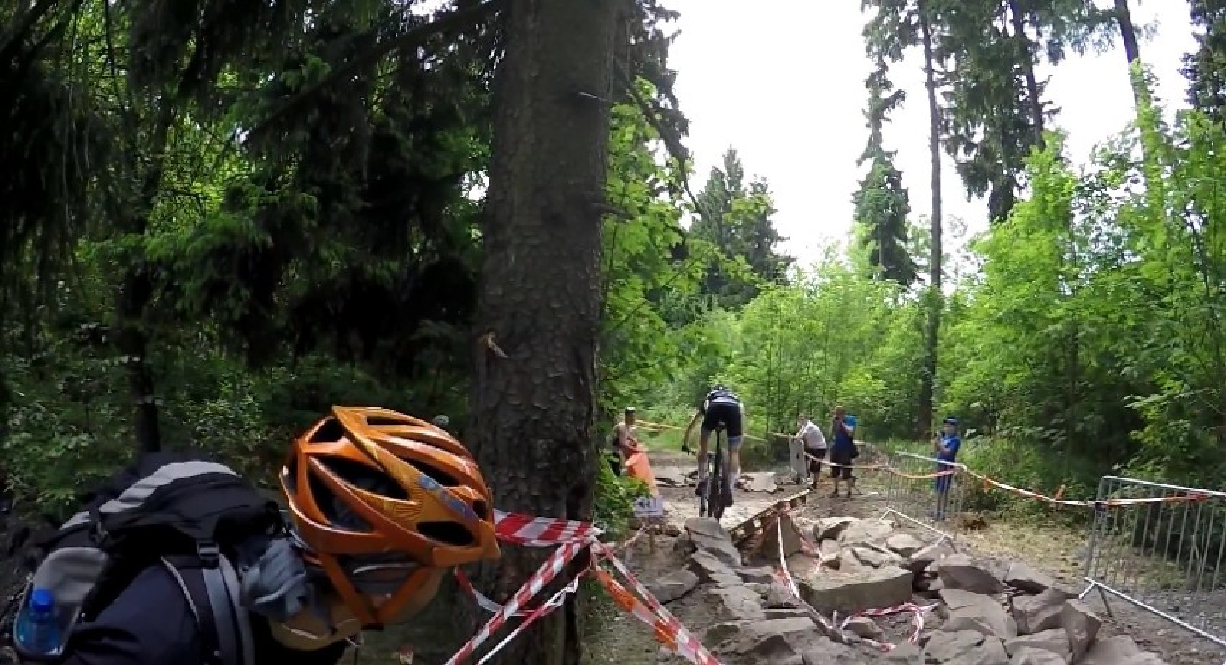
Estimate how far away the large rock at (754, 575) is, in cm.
893.8
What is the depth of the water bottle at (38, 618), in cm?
161.9
